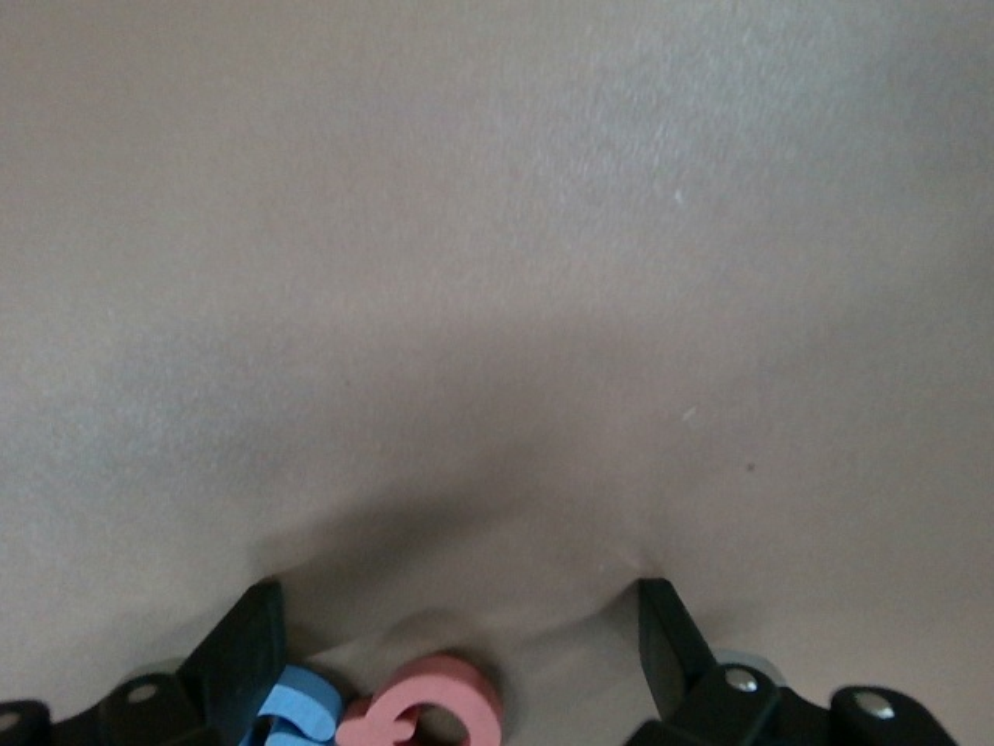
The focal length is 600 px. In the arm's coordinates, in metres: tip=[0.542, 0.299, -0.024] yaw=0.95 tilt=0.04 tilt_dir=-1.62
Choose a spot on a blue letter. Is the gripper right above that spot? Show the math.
Blue letter: at (294, 712)
Spot straight below the gripper: (460, 594)
Gap right in the image: about -0.038 m
Gap up in the image: about -0.016 m
Image right, in the arm's axes = (cos(yaw), sin(yaw)) = (cos(0.95), sin(0.95)) = (0.582, 0.813)
Image up, in the arm's axes = (-sin(yaw), cos(yaw)) = (-0.813, 0.582)
Move = gap right * image right + gap up * image up = -0.038 * (0.582, 0.813) + (-0.016) * (-0.813, 0.582) = (-0.009, -0.040) m
Target = tip + move = (0.542, 0.299) + (-0.009, -0.040) = (0.533, 0.259) m
Length of the move = sqrt((-0.009)^2 + (-0.040)^2) = 0.041 m
Lined up (within 0.02 m)? 0.041 >= 0.02, so no
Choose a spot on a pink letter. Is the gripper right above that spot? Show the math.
Pink letter: at (427, 709)
Spot straight below the gripper: (460, 594)
Gap right in the image: about -0.007 m
Gap up in the image: about -0.020 m
Image right, in the arm's axes = (cos(yaw), sin(yaw)) = (cos(0.95), sin(0.95)) = (0.582, 0.813)
Image up, in the arm's axes = (-sin(yaw), cos(yaw)) = (-0.813, 0.582)
Move = gap right * image right + gap up * image up = -0.007 * (0.582, 0.813) + (-0.020) * (-0.813, 0.582) = (0.012, -0.017) m
Target = tip + move = (0.542, 0.299) + (0.012, -0.017) = (0.554, 0.282) m
Length of the move = sqrt(0.012^2 + (-0.017)^2) = 0.021 m
Lined up (within 0.02 m)? 0.021 >= 0.02, so no
